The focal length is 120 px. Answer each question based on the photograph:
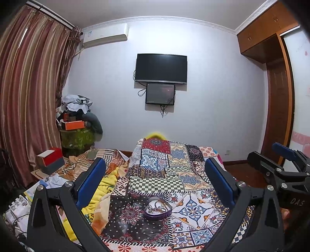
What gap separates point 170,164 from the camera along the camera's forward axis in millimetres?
840

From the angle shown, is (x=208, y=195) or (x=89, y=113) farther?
(x=89, y=113)

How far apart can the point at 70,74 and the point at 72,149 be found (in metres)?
1.393

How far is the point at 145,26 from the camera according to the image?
150.2cm

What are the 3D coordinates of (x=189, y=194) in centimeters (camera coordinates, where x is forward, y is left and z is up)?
(43.5, -14.7, -30.1)

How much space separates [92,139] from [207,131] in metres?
1.823

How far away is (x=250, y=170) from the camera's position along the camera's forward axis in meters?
1.536

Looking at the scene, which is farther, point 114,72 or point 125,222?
point 114,72

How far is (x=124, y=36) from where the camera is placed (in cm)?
146.9

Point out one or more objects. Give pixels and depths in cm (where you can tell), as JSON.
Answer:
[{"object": "yellow blanket", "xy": [104, 186], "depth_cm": 53.3}, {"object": "wardrobe", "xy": [274, 96]}, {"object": "curtain", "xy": [29, 96]}, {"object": "purple heart-shaped box", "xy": [158, 210], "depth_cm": 34.8}, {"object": "patchwork bedspread", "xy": [174, 174], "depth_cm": 66.3}]

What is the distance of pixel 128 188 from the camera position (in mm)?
482

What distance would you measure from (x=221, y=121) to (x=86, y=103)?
2.097 metres

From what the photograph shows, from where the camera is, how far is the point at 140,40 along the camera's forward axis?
1554 mm

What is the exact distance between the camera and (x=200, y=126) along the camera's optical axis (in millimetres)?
1729

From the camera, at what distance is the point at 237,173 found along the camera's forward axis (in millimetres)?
1514

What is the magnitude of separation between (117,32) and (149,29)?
0.538 metres

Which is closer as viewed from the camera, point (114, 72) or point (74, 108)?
point (74, 108)

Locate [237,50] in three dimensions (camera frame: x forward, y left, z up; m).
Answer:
(1.468, -1.496, 1.352)
